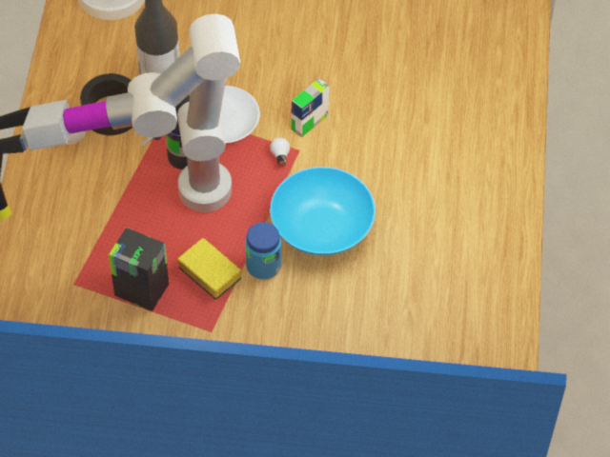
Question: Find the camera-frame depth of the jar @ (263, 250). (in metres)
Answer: around 3.00 metres

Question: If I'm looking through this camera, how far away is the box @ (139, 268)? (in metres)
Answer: around 2.94 metres

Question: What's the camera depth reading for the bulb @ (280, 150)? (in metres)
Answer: around 3.20 metres

